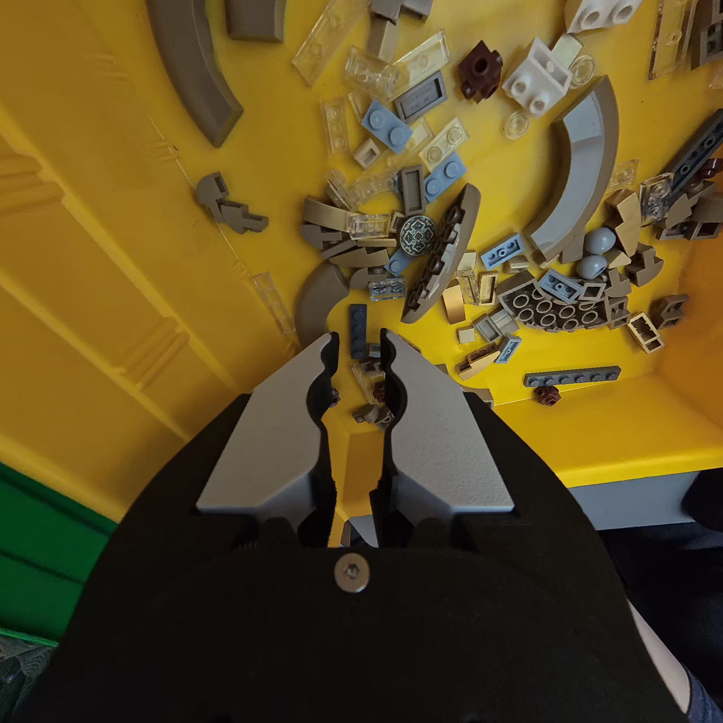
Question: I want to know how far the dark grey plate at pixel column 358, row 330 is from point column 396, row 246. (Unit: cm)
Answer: 4.4

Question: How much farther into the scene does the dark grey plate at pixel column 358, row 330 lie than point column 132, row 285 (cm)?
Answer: 6.3

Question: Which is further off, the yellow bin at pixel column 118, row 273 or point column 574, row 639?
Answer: yellow bin at pixel column 118, row 273

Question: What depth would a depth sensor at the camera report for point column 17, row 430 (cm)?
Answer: 6.1

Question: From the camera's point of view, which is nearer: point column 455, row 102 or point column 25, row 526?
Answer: point column 455, row 102

